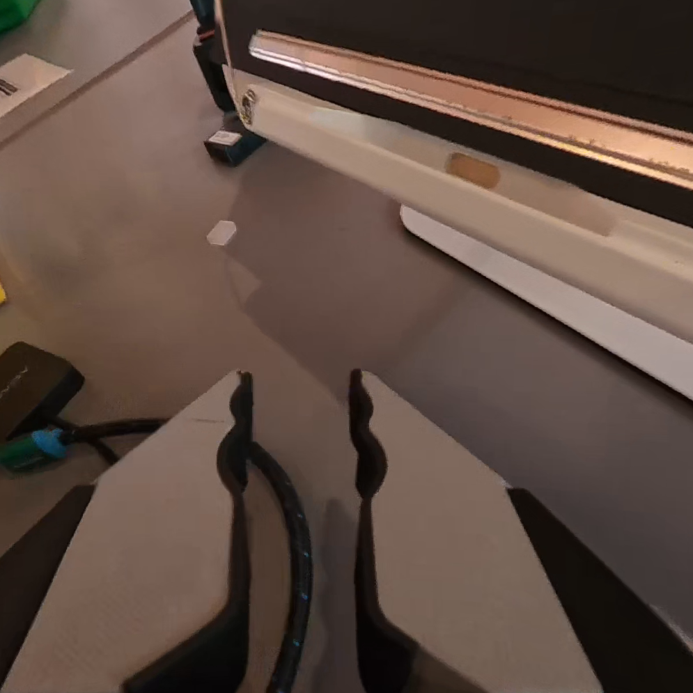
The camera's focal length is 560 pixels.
Which is further off, the switch @ (11,393) or pixel (71,110)? Tell me briefly.
Pixel (71,110) is the farther one.
Give me the depth of pixel (546,489). Answer in millimeters. Tell me briefly.
It's roughly 184 mm from the lens.
Need the camera-distance difference: pixel (287,448) minus pixel (168,427). Answer in millimeters. Tell me briefly.
The gap is 117 mm.
